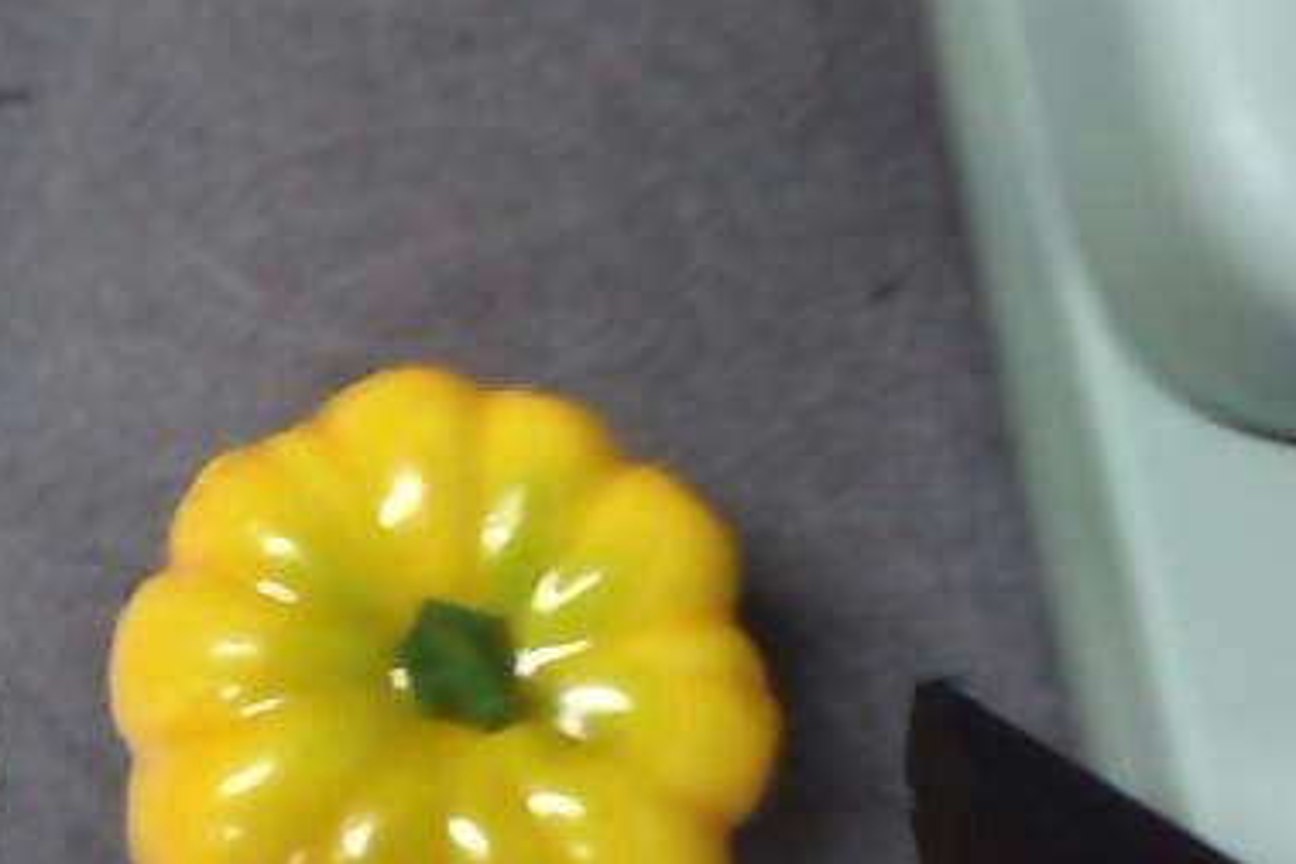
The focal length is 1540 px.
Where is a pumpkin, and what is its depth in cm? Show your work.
Location: (447, 701)
Opposite edges: (130, 599), (741, 816)
Span in the image = √((741 − 130)² + (816 − 599)²) = 648 px
Physical span ≈ 6.8 cm
Depth = focal length × physical span / span in the image = 1540 × 6.8 / 648 = 16.2 cm
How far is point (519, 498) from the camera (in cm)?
16.7
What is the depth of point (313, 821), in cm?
15.0
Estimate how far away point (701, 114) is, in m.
0.248
